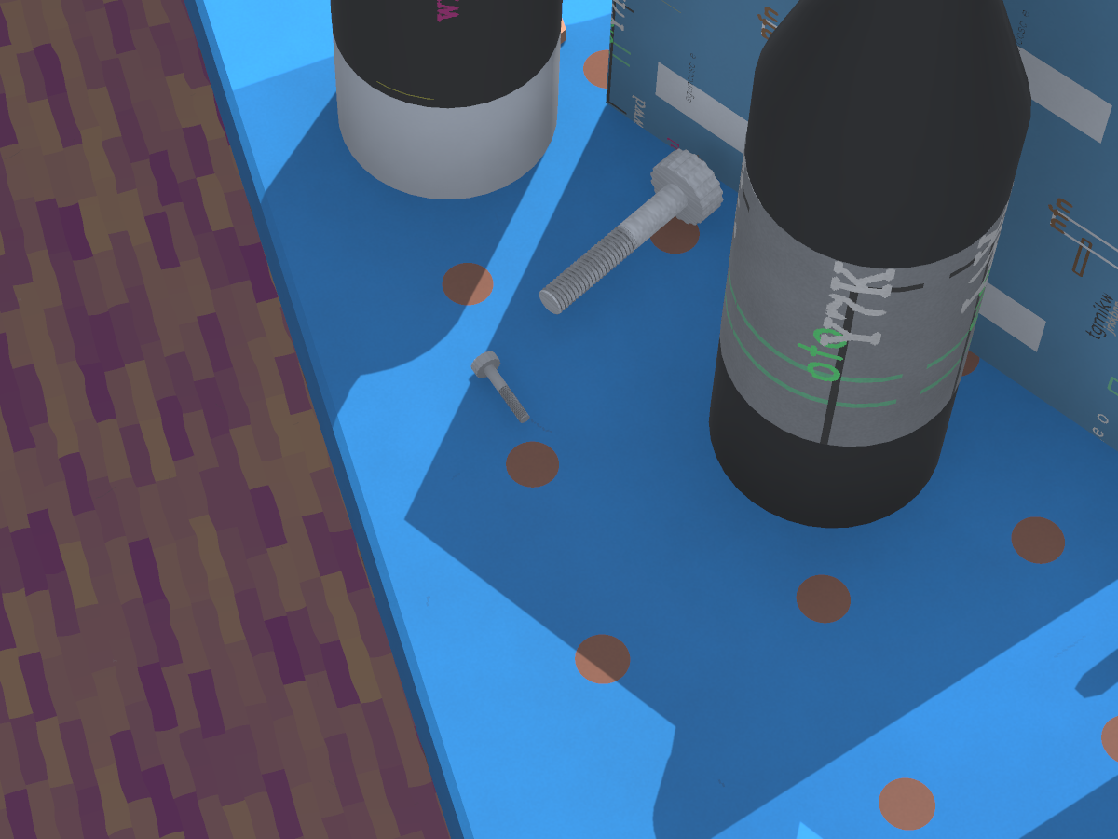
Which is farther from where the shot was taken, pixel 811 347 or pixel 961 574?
pixel 961 574

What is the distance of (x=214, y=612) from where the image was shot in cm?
157.0

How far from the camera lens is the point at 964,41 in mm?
589

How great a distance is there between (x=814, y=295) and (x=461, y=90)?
5.34 inches

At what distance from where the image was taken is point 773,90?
616 mm

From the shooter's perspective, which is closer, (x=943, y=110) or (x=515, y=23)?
(x=943, y=110)

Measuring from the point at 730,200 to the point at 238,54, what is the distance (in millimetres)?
142

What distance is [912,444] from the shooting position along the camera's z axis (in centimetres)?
70.4

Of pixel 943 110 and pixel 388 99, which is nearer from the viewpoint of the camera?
pixel 943 110

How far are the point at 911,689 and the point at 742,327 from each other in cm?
10.0

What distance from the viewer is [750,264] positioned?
66.0cm

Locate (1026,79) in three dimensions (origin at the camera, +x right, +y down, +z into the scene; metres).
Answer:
(0.100, -0.073, 0.623)

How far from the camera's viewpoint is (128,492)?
1607mm

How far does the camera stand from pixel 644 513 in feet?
2.39

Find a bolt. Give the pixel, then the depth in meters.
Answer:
[488,369], 0.745 meters

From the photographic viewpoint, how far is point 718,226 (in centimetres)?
77.6

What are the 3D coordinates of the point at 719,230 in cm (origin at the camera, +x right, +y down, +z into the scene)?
(4.3, -5.0, 77.5)

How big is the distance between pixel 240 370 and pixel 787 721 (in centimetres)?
98.3
